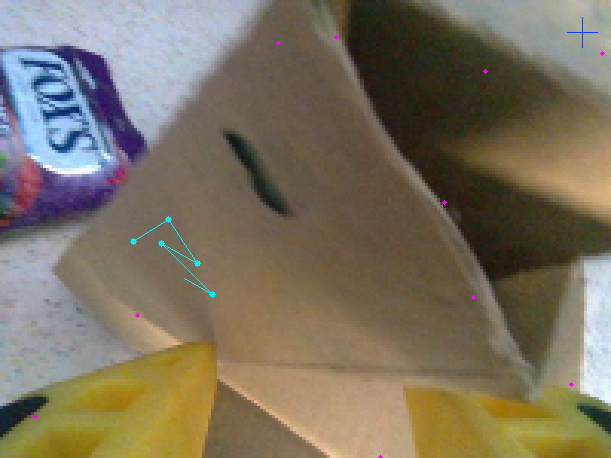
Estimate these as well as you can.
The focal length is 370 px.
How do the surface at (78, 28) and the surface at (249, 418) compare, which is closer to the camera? The surface at (249, 418).
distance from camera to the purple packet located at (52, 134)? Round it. 7 inches.
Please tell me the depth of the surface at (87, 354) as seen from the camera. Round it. 6 inches.
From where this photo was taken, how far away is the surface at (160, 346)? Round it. 5 inches.
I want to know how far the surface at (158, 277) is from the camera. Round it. 4 inches.
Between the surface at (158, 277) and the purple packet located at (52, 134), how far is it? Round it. 5 inches.
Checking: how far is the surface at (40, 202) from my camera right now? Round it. 7 inches.
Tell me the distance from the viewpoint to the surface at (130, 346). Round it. 6 inches.
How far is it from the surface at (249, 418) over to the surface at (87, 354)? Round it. 3 inches.
